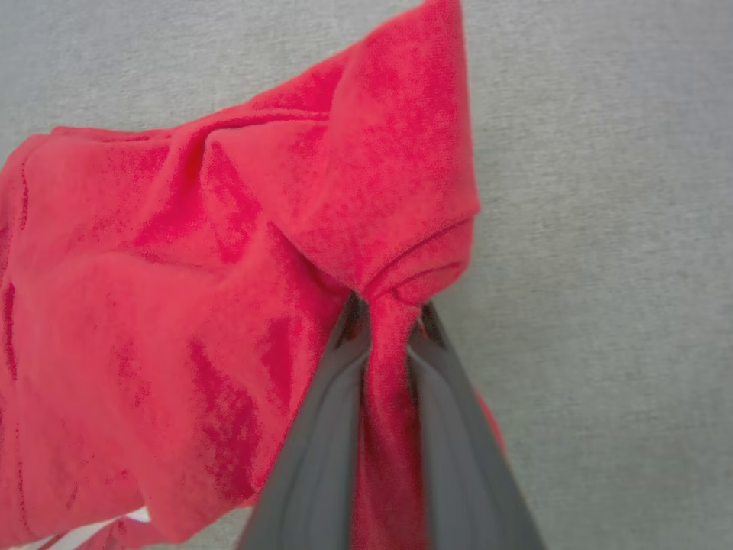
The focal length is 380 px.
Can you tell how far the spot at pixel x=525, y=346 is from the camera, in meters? 0.15m, roughly.
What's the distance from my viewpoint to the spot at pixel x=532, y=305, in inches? Estimated at 6in.
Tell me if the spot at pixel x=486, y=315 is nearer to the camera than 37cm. yes
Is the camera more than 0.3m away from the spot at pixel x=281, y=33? no
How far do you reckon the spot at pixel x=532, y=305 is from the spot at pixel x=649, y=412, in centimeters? Approximately 6cm.
